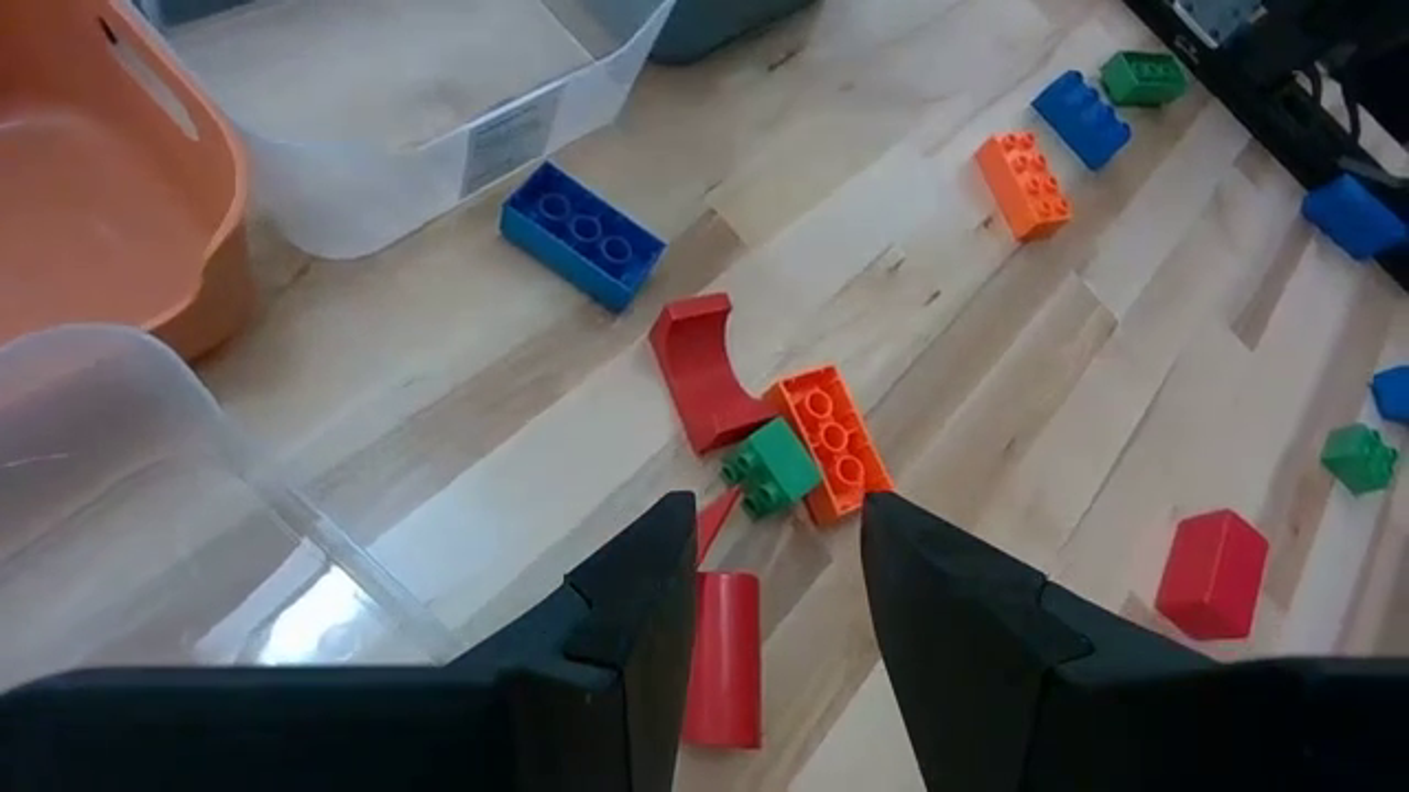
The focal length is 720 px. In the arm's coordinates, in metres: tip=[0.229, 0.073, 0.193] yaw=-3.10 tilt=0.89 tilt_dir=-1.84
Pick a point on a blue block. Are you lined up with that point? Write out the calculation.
Blue block: at (560, 221)
Going straight down, the gripper lands at: (563, 676)
Error right in the image: about -0.024 m
Error up in the image: about 0.182 m
Image right, in the arm's axes = (cos(yaw), sin(yaw)) = (cos(-3.10), sin(-3.10)) = (-0.999, -0.042)
Image up, in the arm's axes = (-sin(yaw), cos(yaw)) = (0.042, -0.999)
Move = error right * image right + error up * image up = -0.024 * (-0.999, -0.042) + 0.182 * (0.042, -0.999) = (0.032, -0.181) m
Goal = tip + move = (0.229, 0.073) + (0.032, -0.181) = (0.261, -0.108) m
Length of the move = sqrt(0.032^2 + (-0.181)^2) = 0.184 m
Lined up (within 0.02 m)? 0.184 >= 0.02, so no
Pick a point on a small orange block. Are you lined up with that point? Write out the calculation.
Small orange block: at (1035, 207)
Going straight down, the gripper lands at: (563, 676)
Error right in the image: about 0.249 m
Error up in the image: about 0.269 m
Image right, in the arm's axes = (cos(yaw), sin(yaw)) = (cos(-3.10), sin(-3.10)) = (-0.999, -0.042)
Image up, in the arm's axes = (-sin(yaw), cos(yaw)) = (0.042, -0.999)
Move = error right * image right + error up * image up = 0.249 * (-0.999, -0.042) + 0.269 * (0.042, -0.999) = (-0.237, -0.279) m
Goal = tip + move = (0.229, 0.073) + (-0.237, -0.279) = (-0.008, -0.206) m
Length of the move = sqrt((-0.237)^2 + (-0.279)^2) = 0.366 m
Lined up (within 0.02 m)? 0.366 >= 0.02, so no
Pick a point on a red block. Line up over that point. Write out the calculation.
Red block: at (1205, 601)
Going straight down, the gripper lands at: (563, 676)
Error right in the image: about 0.306 m
Error up in the image: about 0.042 m
Image right, in the arm's axes = (cos(yaw), sin(yaw)) = (cos(-3.10), sin(-3.10)) = (-0.999, -0.042)
Image up, in the arm's axes = (-sin(yaw), cos(yaw)) = (0.042, -0.999)
Move = error right * image right + error up * image up = 0.306 * (-0.999, -0.042) + 0.042 * (0.042, -0.999) = (-0.304, -0.055) m
Goal = tip + move = (0.229, 0.073) + (-0.304, -0.055) = (-0.075, 0.018) m
Length of the move = sqrt((-0.304)^2 + (-0.055)^2) = 0.309 m
Lined up before the move (within 0.02 m)? 0.309 >= 0.02, so no
